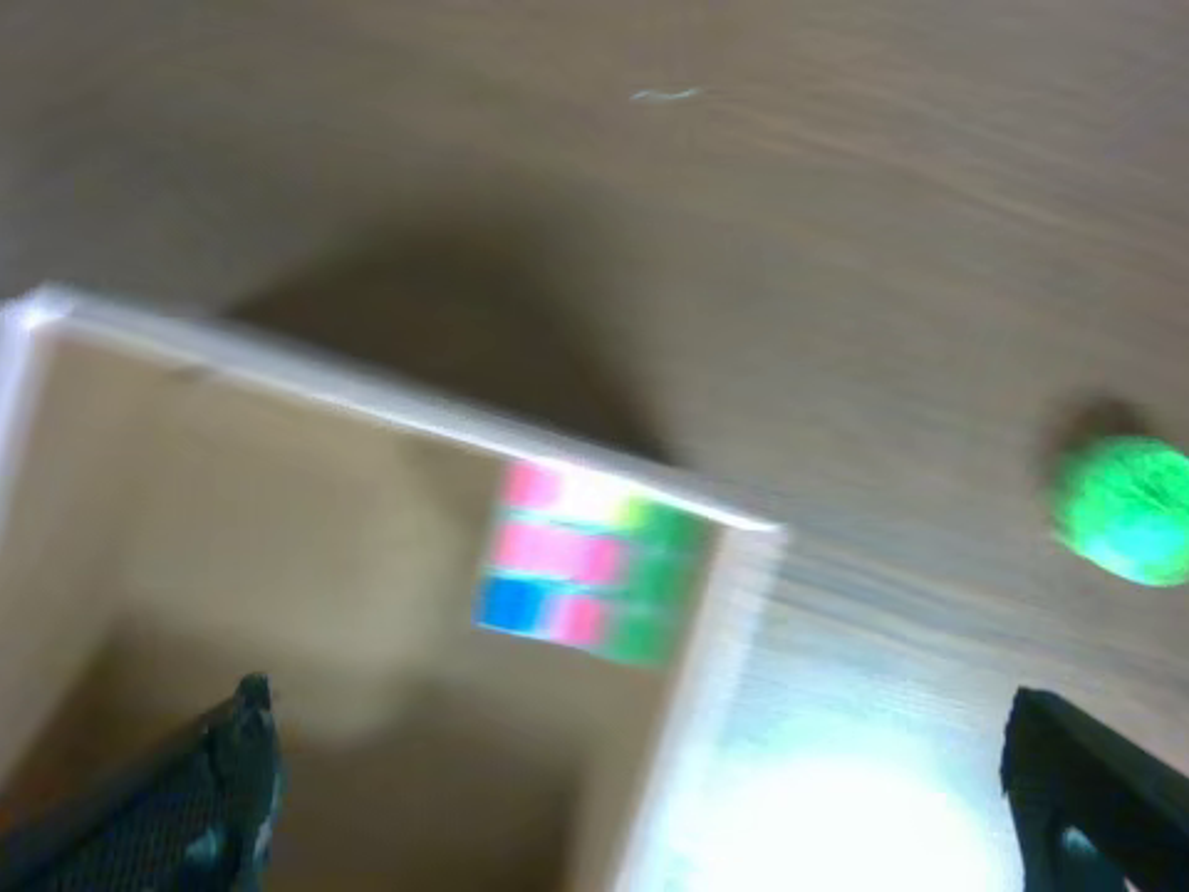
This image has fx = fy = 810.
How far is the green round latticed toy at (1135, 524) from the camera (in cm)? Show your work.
Physical size ≈ 5.2 cm
Opposite edges: (1112, 571), (1173, 449)
Apparent size = √((1173 - 1112)² + (571 - 449)²) = 136 px
Depth = focal length · physical size / apparent size = 810 · 5.2 / 136 = 31.0 cm
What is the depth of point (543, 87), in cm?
29.2
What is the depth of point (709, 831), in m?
0.327
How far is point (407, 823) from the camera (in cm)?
31.1
